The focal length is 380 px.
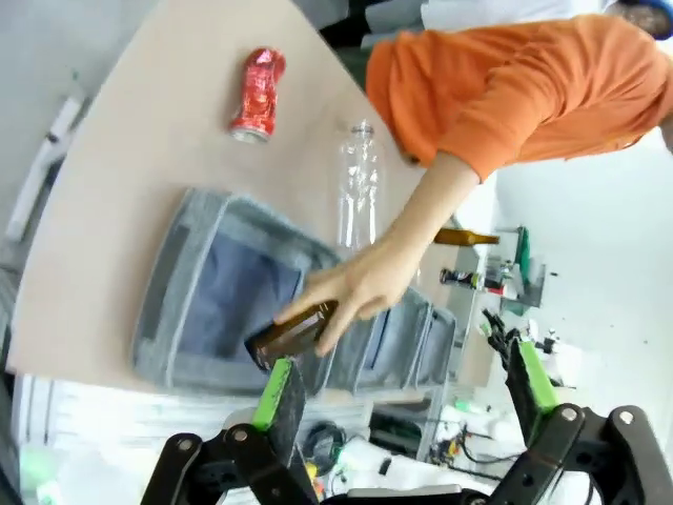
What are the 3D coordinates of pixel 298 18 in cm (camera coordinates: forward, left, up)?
(52.6, 6.2, 38.4)

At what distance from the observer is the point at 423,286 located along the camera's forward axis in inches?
42.25

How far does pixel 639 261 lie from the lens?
2780 millimetres

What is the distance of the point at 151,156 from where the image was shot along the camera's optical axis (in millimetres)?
373

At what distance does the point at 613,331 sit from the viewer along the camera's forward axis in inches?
110.71

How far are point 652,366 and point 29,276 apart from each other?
4.01 meters

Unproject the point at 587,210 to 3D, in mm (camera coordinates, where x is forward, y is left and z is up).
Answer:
(2803, -2177, 410)

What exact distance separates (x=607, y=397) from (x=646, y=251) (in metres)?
1.39

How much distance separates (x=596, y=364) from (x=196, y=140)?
369.1cm

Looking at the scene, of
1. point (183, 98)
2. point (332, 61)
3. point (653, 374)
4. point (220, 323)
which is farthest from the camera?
point (653, 374)

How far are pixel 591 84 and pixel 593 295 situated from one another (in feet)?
10.53

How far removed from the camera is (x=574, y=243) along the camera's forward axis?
3150mm

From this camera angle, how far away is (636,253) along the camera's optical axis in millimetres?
2811

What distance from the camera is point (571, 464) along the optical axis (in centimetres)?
8.5

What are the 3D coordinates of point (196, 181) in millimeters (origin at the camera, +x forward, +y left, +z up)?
(427, 167, 91)

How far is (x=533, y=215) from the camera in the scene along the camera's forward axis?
3.14 meters

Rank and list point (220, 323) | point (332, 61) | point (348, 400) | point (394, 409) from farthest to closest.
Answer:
point (394, 409), point (348, 400), point (332, 61), point (220, 323)

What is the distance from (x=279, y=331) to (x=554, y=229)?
3451mm

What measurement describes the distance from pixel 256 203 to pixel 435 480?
90.7 cm

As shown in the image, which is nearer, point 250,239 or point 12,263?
point 250,239

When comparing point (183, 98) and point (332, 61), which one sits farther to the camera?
point (332, 61)

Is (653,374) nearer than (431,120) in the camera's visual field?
No

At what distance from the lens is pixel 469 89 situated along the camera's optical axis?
695 millimetres
